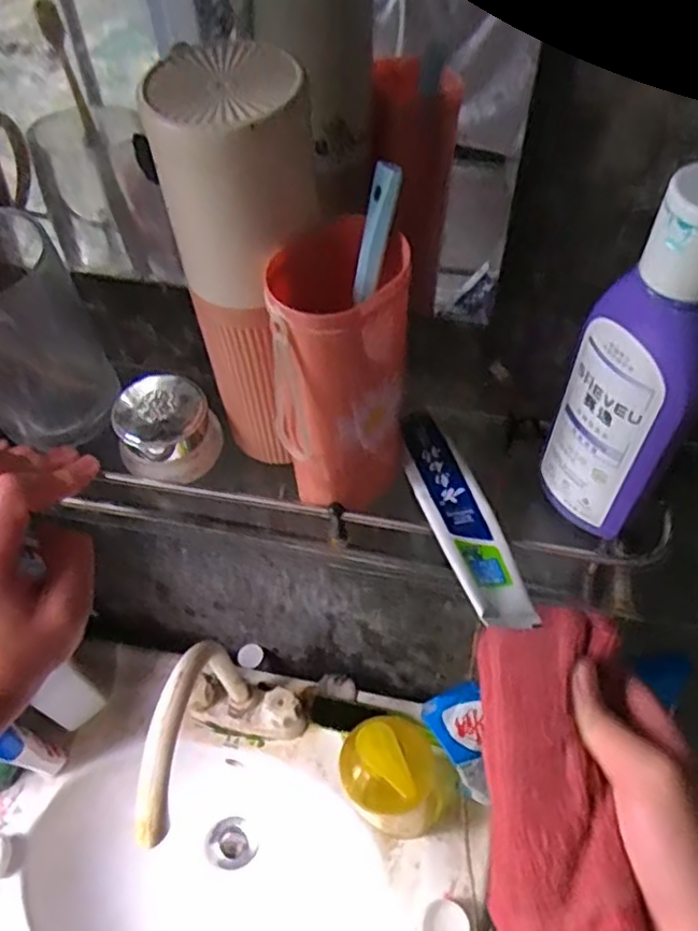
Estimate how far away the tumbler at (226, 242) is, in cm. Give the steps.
Edges: (224, 40), (264, 463)
Physical size ≈ 19.9 cm
Apparent size = √((264 − 224)² + (463 − 40)²) = 425 px
Focal length ≈ 700 px
Distance = focal length × physical size / apparent size = 700 × 19.9 / 425 = 32.8 cm
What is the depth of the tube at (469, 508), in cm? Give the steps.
Edges: (408, 415), (518, 630)
Physical size ≈ 12.5 cm
Apparent size = √((518 − 408)² + (630 − 415)²) = 242 px
Distance = focal length × physical size / apparent size = 700 × 12.5 / 242 = 36.2 cm
